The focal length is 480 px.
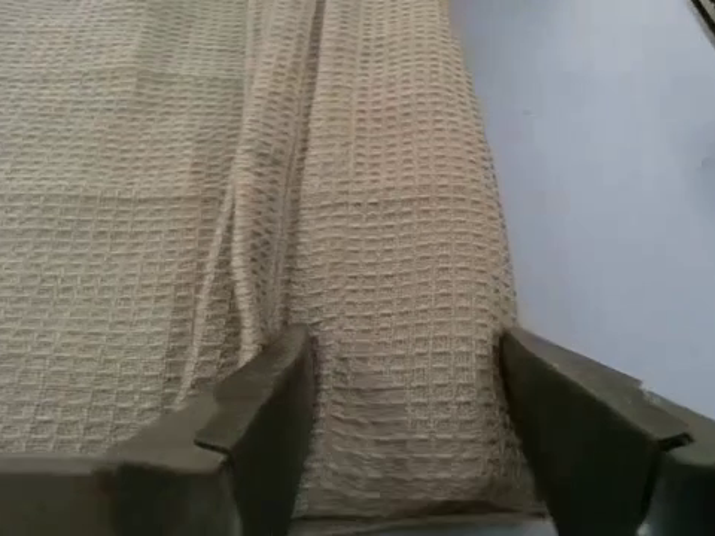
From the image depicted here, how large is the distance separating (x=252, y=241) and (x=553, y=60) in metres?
0.14

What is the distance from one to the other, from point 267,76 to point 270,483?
0.395ft

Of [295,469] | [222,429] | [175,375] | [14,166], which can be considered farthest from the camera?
[14,166]

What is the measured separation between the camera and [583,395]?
0.238 ft

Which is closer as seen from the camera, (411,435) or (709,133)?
(411,435)

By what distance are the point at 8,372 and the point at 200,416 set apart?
0.09m

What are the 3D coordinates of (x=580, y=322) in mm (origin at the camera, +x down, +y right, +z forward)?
(13, 55, 118)

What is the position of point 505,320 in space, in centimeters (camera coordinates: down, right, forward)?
(1.2, 3.5, 11.2)

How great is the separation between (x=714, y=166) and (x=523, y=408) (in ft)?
0.41

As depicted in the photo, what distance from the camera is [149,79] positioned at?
0.17m

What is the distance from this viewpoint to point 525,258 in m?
0.13

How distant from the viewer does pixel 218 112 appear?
0.17 metres

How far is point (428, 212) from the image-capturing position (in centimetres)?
12.6

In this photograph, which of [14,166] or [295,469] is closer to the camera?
[295,469]

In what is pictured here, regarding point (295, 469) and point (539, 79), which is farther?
point (539, 79)

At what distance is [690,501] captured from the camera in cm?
5.2

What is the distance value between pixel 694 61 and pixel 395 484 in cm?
20.8

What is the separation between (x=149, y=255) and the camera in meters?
0.14

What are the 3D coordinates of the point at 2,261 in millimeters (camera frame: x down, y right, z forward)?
(-2, -101, 136)

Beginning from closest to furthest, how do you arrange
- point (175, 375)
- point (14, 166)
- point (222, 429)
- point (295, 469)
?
point (222, 429)
point (295, 469)
point (175, 375)
point (14, 166)

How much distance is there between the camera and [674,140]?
165 millimetres

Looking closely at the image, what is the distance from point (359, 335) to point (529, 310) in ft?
0.14

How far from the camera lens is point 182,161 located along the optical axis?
0.511ft
